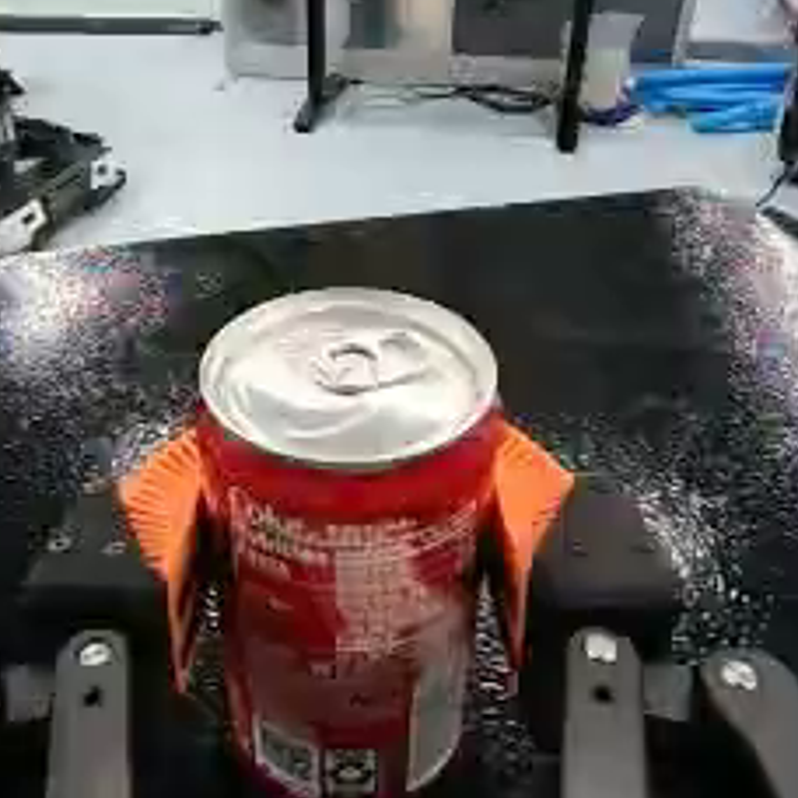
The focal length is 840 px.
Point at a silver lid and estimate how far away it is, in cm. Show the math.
Location: (351, 379)
Endpoints: (201, 378), (495, 378)
Apparent span = 495 - 201 = 294 px
Real span: about 5.5 cm
Depth = focal length * real span / apparent span = 840 * 5.5 / 294 = 15.7 cm
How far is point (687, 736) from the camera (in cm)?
11.7
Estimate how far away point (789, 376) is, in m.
0.329
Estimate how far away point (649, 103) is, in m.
2.951
